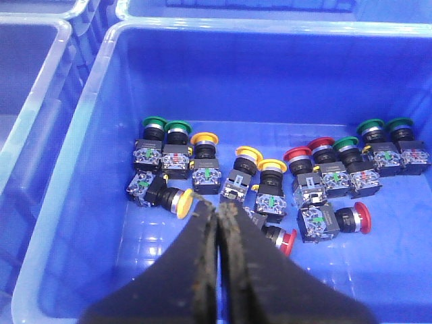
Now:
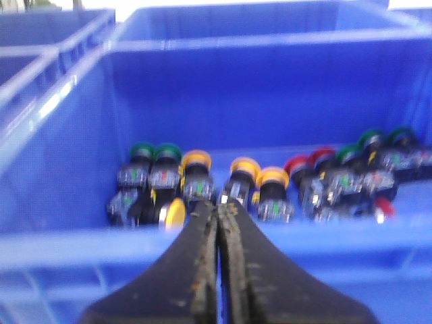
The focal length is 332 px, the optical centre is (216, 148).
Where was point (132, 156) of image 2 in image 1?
[145, 127]
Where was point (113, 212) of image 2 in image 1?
[132, 194]
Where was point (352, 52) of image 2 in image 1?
[373, 49]
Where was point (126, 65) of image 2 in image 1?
[141, 44]
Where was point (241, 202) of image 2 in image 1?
[242, 196]
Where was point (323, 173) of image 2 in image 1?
[317, 167]
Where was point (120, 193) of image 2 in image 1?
[137, 175]
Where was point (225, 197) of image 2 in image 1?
[229, 186]
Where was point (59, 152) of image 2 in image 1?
[88, 173]
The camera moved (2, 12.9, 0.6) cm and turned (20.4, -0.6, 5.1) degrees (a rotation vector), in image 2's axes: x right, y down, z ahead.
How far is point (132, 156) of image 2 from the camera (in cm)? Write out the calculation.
Match in image 1: (145, 127)
Lens distortion: small
Corrected for the turn = (145, 127) rotated by (-20.4, 0.6, -5.1) degrees = (149, 255)
Parallax in y = 255 − 156 = 99 px
Pixels from centre = 255 − 148 = 107 px
Depth = (focal length × move down − pixels from centre × move ahead) / parallax = (332 × 12.9 − 107 × 0.6) / 99 = (4282.8 − 64.2) / 99 = 4218.6 / 99 = 42.6 cm
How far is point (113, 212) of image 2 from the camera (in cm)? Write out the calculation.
Match in image 1: (132, 194)
Lens distortion: small
Corrected for the turn = (132, 194) rotated by (-20.4, 0.6, -5.1) degrees = (136, 335)
Parallax in y = 335 − 212 = 123 px
Pixels from centre = 335 − 148 = 187 px
Depth = (focal length × move down − pixels from centre × move ahead) / parallax = (332 × 12.9 − 187 × 0.6) / 123 = (4282.8 − 112.2) / 123 = 4170.6 / 123 = 33.9 cm
